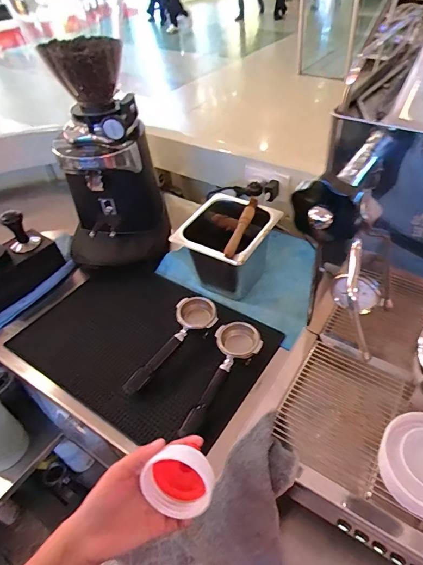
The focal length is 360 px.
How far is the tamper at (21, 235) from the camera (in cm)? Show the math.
Edge pixels: (2, 213), (32, 251)
True span ≈ 10.2 cm
Span in the image = √((32 − 2)² + (251 − 213)²) = 48 px
Distance from the camera = focal length × true span / span in the image = 360 × 10.2 / 48 = 76.5 cm
